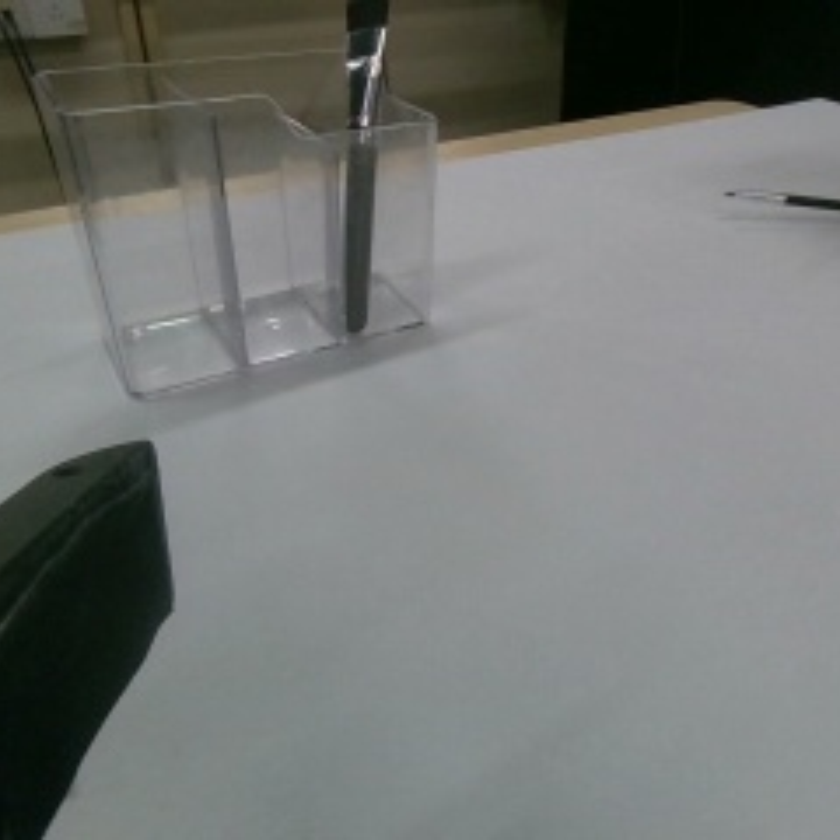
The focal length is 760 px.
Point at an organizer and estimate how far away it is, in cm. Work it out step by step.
Location: (211, 169)
Edge pixels: (83, 239), (434, 143)
Size in pixels = sqrt((434 - 83)**2 + (239 - 143)**2) = 364 px
Actual size ~ 12.6 cm
Distance from the camera = focal length * actual size / size in pixels = 760 * 12.6 / 364 = 26.3 cm
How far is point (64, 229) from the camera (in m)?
0.40
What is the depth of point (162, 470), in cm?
24.3
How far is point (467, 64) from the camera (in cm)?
173.4
